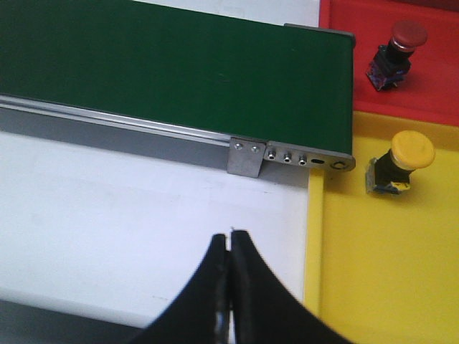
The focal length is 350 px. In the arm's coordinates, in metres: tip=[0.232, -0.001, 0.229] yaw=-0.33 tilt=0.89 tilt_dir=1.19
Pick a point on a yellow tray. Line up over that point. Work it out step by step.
Yellow tray: pixel (381, 283)
Spot straight below the gripper: (221, 329)
Offset right in the image ≈ 0.149 m
Offset up in the image ≈ 0.037 m
Image right, in the arm's axes = (cos(yaw), sin(yaw)) = (cos(-0.33), sin(-0.33)) = (0.946, -0.324)
Image up, in the arm's axes = (-sin(yaw), cos(yaw)) = (0.324, 0.946)
Move = offset right * image right + offset up * image up = 0.149 * (0.946, -0.324) + 0.037 * (0.324, 0.946) = (0.153, -0.013) m
Goal = tip + move = (0.232, -0.001) + (0.153, -0.013) = (0.385, -0.014) m
Distance to move = sqrt(0.153^2 + (-0.013)^2) = 0.154 m
Lined up already (within 0.02 m)? 0.154 >= 0.02, so no
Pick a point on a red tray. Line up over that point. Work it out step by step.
Red tray: pixel (426, 97)
Spot straight below the gripper: (221, 329)
Offset right in the image ≈ 0.252 m
Offset up in the image ≈ 0.258 m
Image right, in the arm's axes = (cos(yaw), sin(yaw)) = (cos(-0.33), sin(-0.33)) = (0.946, -0.324)
Image up, in the arm's axes = (-sin(yaw), cos(yaw)) = (0.324, 0.946)
Move = offset right * image right + offset up * image up = 0.252 * (0.946, -0.324) + 0.258 * (0.324, 0.946) = (0.322, 0.162) m
Goal = tip + move = (0.232, -0.001) + (0.322, 0.162) = (0.554, 0.161) m
Distance to move = sqrt(0.322^2 + 0.162^2) = 0.360 m
Lined up already (within 0.02 m)? 0.360 >= 0.02, so no
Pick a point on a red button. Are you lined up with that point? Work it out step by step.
Red button: pixel (409, 32)
Spot straight below the gripper: (221, 329)
Offset right in the image ≈ 0.199 m
Offset up in the image ≈ 0.278 m
Image right, in the arm's axes = (cos(yaw), sin(yaw)) = (cos(-0.33), sin(-0.33)) = (0.946, -0.324)
Image up, in the arm's axes = (-sin(yaw), cos(yaw)) = (0.324, 0.946)
Move = offset right * image right + offset up * image up = 0.199 * (0.946, -0.324) + 0.278 * (0.324, 0.946) = (0.278, 0.199) m
Goal = tip + move = (0.232, -0.001) + (0.278, 0.199) = (0.510, 0.198) m
Distance to move = sqrt(0.278^2 + 0.199^2) = 0.342 m
Lined up (within 0.02 m)? 0.342 >= 0.02, so no
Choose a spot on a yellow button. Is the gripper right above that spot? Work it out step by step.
Yellow button: pixel (413, 150)
Spot straight below the gripper: (221, 329)
Offset right in the image ≈ 0.167 m
Offset up in the image ≈ 0.135 m
Image right, in the arm's axes = (cos(yaw), sin(yaw)) = (cos(-0.33), sin(-0.33)) = (0.946, -0.324)
Image up, in the arm's axes = (-sin(yaw), cos(yaw)) = (0.324, 0.946)
Move = offset right * image right + offset up * image up = 0.167 * (0.946, -0.324) + 0.135 * (0.324, 0.946) = (0.202, 0.074) m
Goal = tip + move = (0.232, -0.001) + (0.202, 0.074) = (0.434, 0.073) m
Distance to move = sqrt(0.202^2 + 0.074^2) = 0.215 m
Lined up (within 0.02 m)? 0.215 >= 0.02, so no
